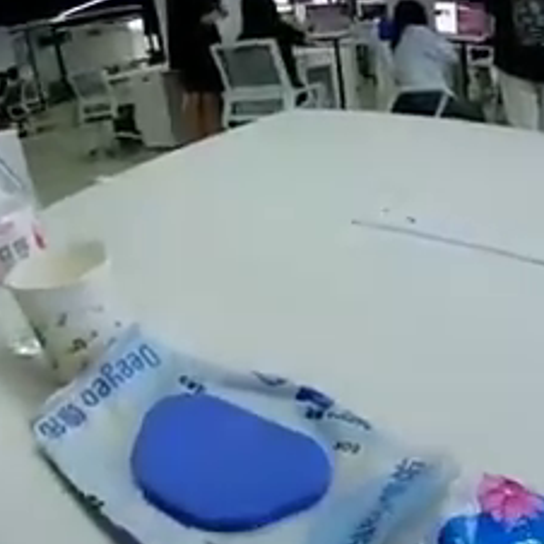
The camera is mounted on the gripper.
[request] In this image, is the paper cup narrower than 3cm?
Options: Yes | No
[reply] No
[request] camera to the wet-wipe pack seen at (x=241, y=477) distance pls
Options: 23.6cm | 11.8cm | 2.9cm | 5.9cm
[reply] 23.6cm
